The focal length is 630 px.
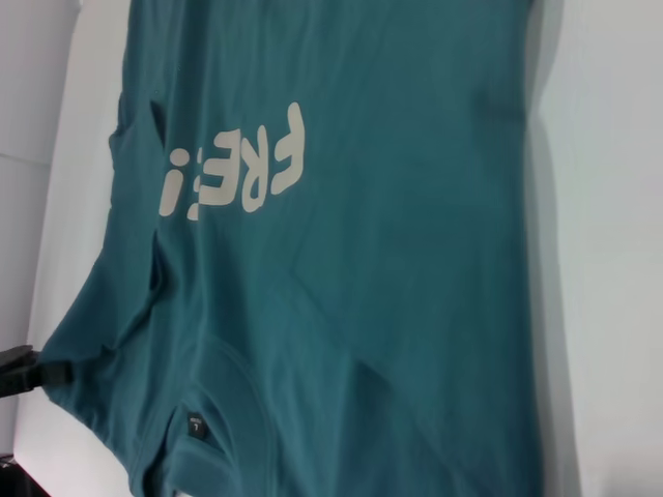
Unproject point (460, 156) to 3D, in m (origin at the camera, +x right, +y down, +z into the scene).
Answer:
(0.048, -0.037, 0.244)

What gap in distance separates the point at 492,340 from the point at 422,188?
0.069 meters

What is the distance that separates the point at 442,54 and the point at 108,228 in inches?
15.68

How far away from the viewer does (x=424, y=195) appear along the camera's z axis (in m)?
0.256

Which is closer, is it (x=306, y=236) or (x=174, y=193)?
(x=306, y=236)

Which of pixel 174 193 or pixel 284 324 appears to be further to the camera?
pixel 174 193

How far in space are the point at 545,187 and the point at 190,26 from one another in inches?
14.13

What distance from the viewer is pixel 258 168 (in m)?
0.386

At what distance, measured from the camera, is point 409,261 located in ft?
0.844

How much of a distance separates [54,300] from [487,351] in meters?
0.642

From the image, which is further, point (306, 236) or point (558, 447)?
point (306, 236)

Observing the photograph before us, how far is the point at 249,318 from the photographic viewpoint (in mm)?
354

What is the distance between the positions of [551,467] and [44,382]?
0.504 metres

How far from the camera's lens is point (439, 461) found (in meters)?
0.234

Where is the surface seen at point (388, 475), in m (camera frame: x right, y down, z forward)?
(0.021, 0.091, 0.254)

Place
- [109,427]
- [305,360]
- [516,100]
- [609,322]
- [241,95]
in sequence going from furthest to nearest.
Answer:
1. [109,427]
2. [241,95]
3. [305,360]
4. [516,100]
5. [609,322]

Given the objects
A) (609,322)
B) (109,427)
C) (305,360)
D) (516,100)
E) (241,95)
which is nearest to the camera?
(609,322)

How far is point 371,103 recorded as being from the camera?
298mm

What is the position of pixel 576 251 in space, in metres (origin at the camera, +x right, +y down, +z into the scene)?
(0.080, 0.000, 0.212)

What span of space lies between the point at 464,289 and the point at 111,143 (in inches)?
17.46

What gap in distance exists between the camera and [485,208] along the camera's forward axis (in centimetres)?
23.4

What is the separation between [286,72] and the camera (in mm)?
377

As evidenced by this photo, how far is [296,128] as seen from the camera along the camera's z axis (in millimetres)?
355
